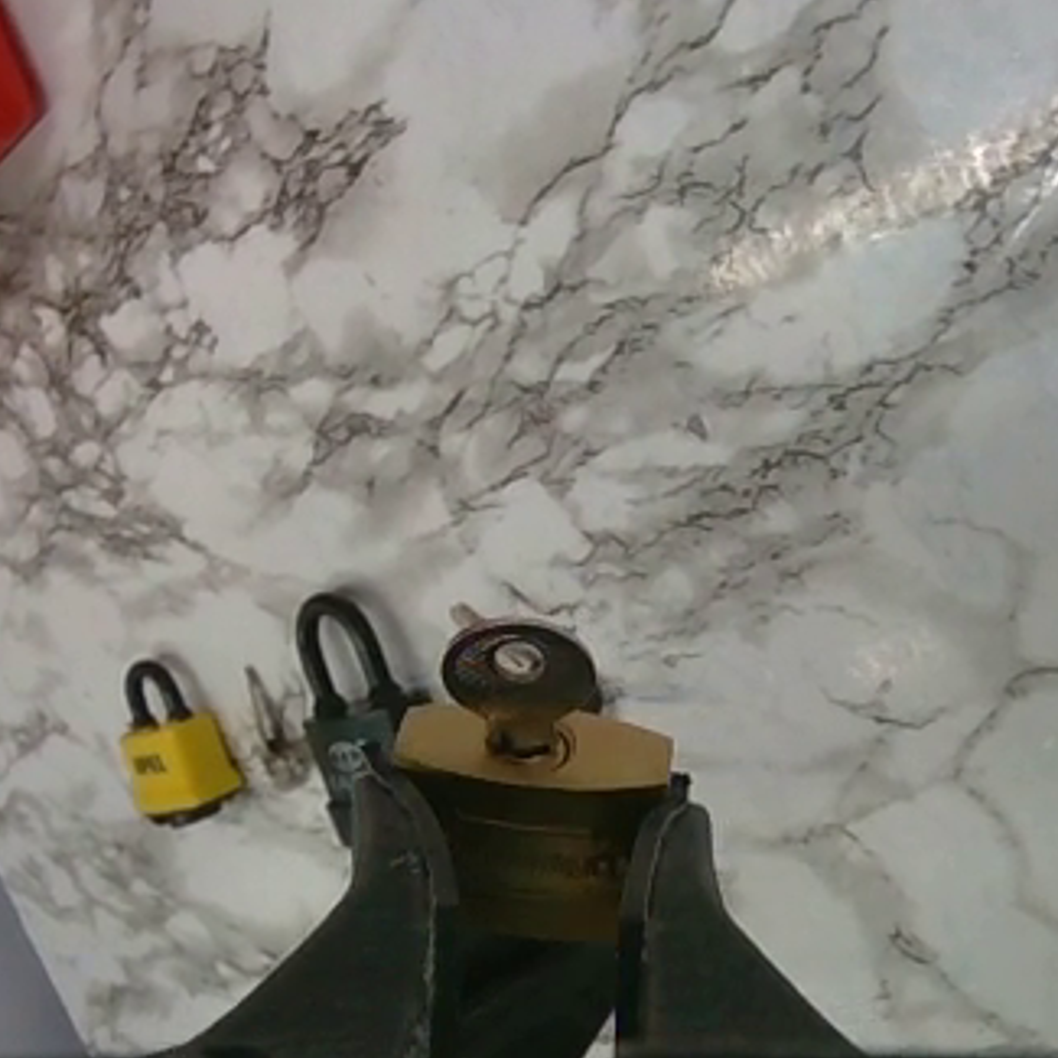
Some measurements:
<question>How distant is the black padlock @ x=343, y=730 from the brass padlock @ x=183, y=773? Roughly is fine.</question>
<answer>12 cm</answer>
<question>What's the z-distance of the brass padlock @ x=183, y=773 from the camera? Roughly is fine.</question>
<answer>51 cm</answer>
<question>What distance is the black padlock @ x=343, y=730 from the camera at? Roughly is fine.</question>
<answer>43 cm</answer>
<question>How long do you think the brass padlock @ x=183, y=773 is? Roughly is fine.</question>
<answer>7 cm</answer>
